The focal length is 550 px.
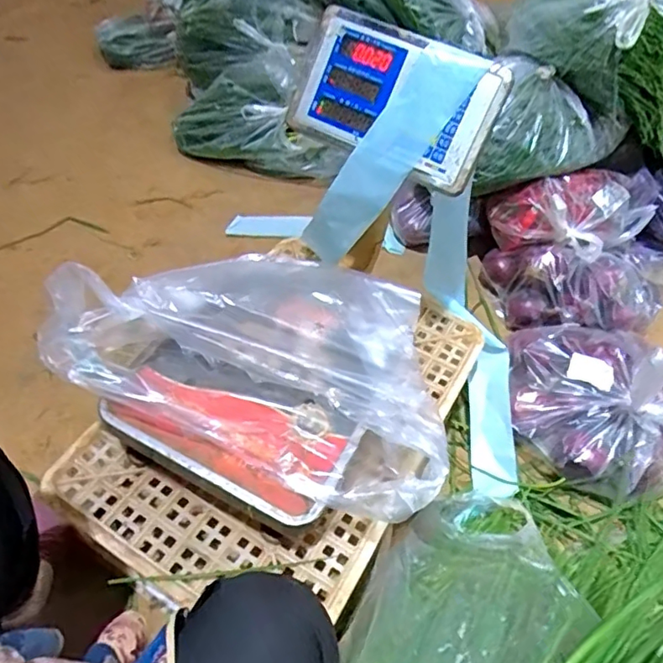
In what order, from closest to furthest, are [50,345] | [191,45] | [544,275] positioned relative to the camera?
[50,345] < [544,275] < [191,45]

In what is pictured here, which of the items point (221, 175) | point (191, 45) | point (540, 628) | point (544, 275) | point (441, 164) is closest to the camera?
point (540, 628)

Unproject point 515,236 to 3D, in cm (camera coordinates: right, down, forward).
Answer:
(36.5, -18.9, 108.1)

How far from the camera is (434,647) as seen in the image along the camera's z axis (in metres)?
0.53

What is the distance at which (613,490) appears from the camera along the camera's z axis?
0.87 meters

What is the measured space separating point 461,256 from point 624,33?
49.0 centimetres

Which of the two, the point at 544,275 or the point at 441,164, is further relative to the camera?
the point at 544,275

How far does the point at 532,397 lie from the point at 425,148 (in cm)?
47.9

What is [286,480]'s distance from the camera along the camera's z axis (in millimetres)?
601

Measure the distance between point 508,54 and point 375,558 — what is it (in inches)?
40.03

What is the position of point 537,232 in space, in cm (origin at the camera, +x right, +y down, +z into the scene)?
(39.8, -19.2, 105.7)

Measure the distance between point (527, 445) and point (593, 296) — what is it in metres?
0.32

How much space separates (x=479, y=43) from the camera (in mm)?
1207

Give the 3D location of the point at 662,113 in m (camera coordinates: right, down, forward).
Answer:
(0.533, -0.351, 0.879)

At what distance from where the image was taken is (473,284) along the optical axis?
117.1 centimetres

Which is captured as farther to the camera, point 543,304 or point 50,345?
point 543,304

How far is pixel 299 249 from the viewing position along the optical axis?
0.97 m

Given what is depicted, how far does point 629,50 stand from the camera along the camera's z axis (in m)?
0.92

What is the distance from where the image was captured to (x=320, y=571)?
0.65 metres

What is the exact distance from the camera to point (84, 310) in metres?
0.60

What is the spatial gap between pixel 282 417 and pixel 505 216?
2.253ft

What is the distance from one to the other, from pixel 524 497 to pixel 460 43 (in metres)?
0.93

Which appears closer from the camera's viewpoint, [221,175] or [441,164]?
[441,164]
